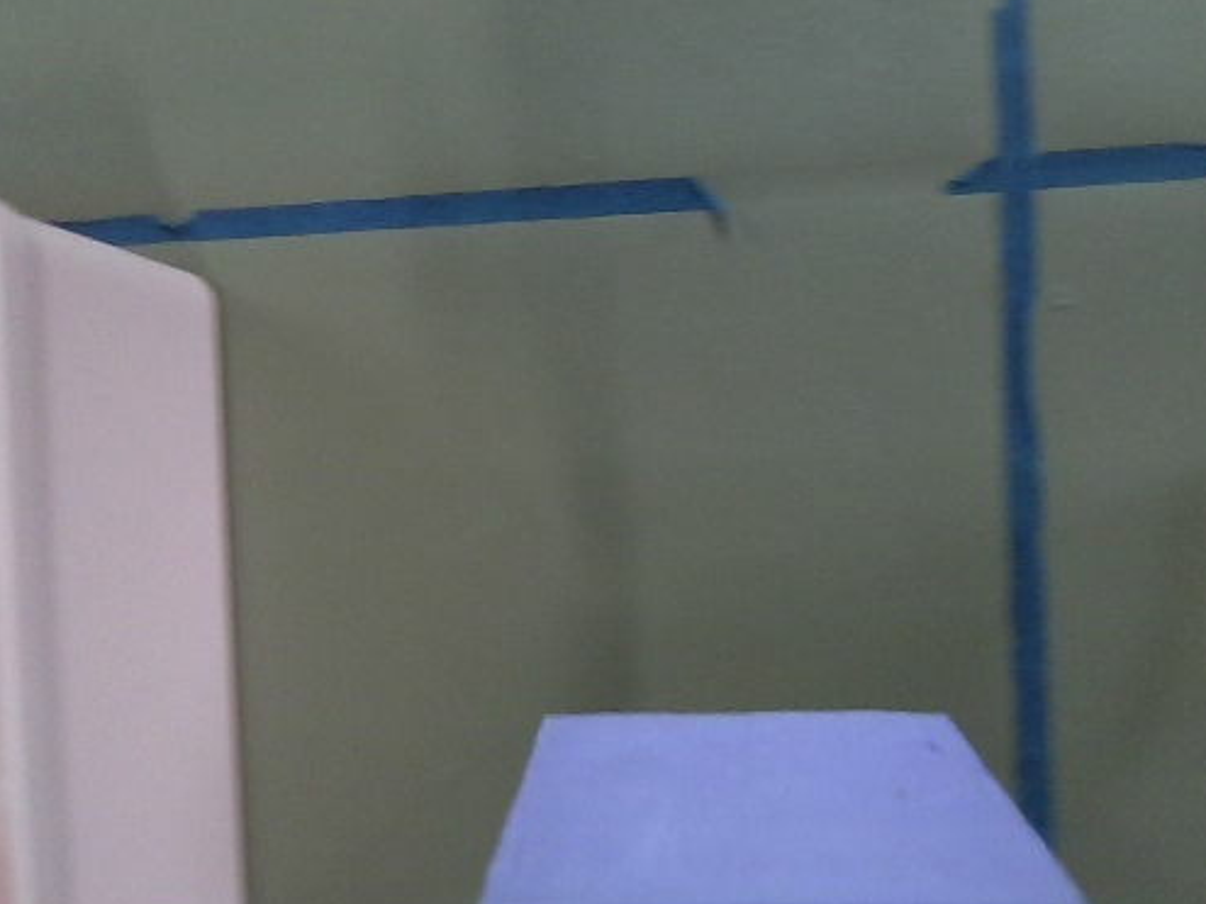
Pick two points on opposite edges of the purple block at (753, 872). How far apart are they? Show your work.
Actual size ≈ 6.8 cm
Edges: (488, 872), (1063, 872)
Size in the image = 1063 − 488 = 575 px
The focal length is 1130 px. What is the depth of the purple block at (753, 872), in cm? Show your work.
Depth = focal length × actual size ÷ size in the image = 1130 × 6.8 ÷ 575 = 13.4 cm
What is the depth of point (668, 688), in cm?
34.2
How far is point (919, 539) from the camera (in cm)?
32.4
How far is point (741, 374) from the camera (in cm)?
33.4
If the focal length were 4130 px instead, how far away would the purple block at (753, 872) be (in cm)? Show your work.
Depth = focal length × actual size ÷ size in the image = 4130 × 6.8 ÷ 575 = 48.8 cm
